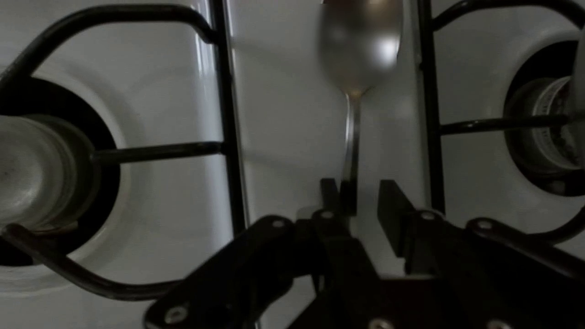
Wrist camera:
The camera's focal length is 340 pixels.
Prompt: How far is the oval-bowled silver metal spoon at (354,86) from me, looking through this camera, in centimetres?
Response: 17.0 centimetres

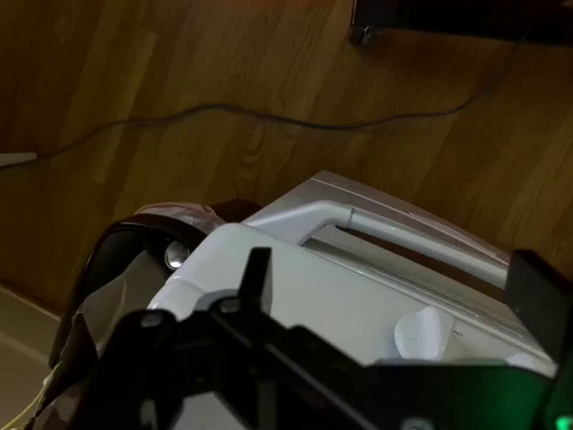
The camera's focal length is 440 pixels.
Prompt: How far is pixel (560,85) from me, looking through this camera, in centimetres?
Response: 99.5 centimetres

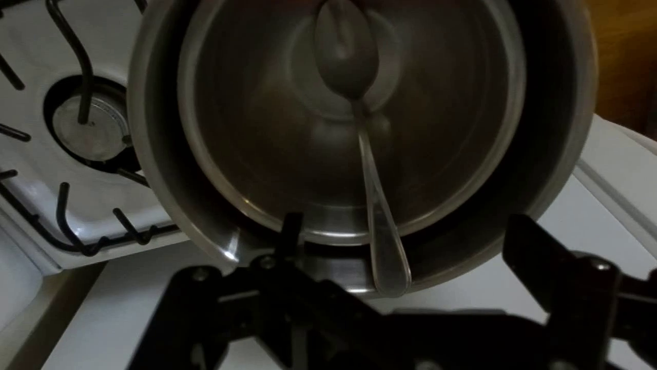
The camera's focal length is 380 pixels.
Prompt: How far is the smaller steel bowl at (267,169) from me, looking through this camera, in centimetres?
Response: 25.0 centimetres

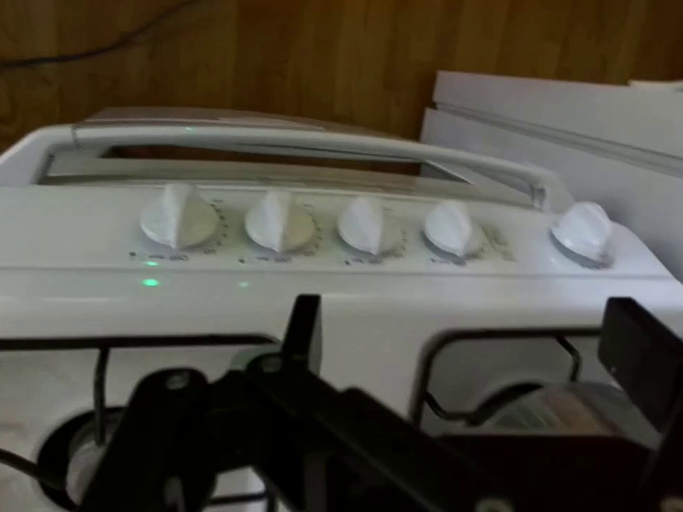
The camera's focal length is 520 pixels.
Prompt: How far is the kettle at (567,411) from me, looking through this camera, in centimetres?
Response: 37.0 centimetres

